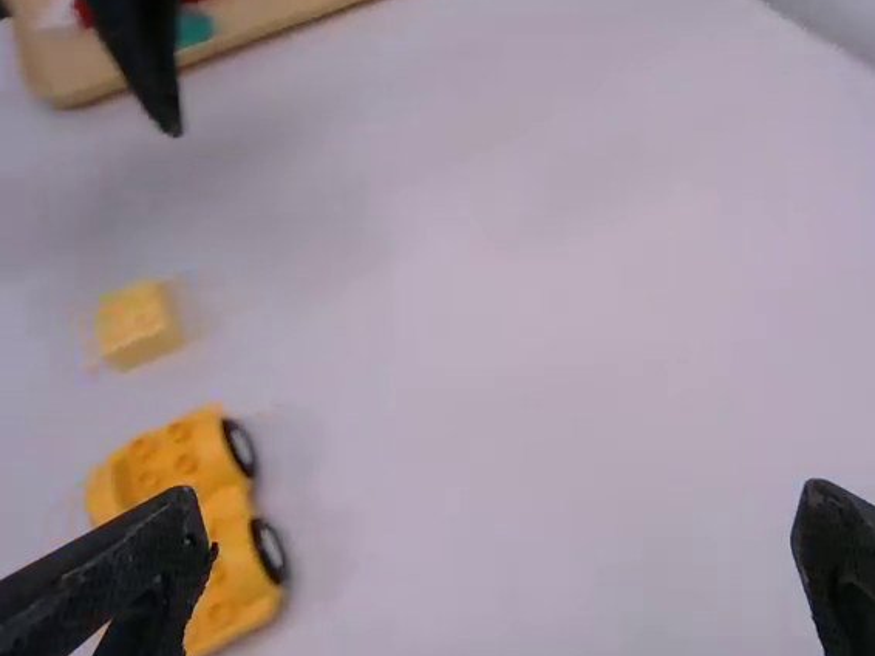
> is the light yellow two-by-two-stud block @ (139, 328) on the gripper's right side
no
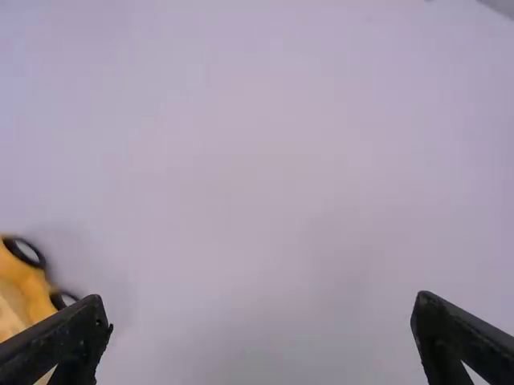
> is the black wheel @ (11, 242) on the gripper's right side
no
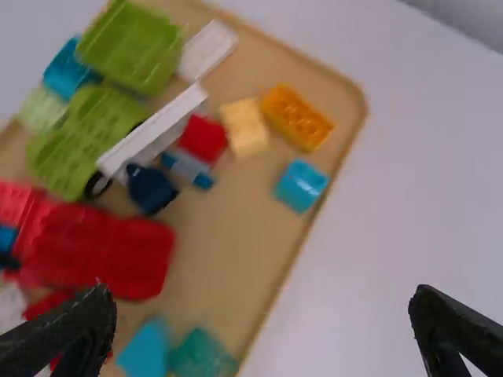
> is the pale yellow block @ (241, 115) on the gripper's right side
no
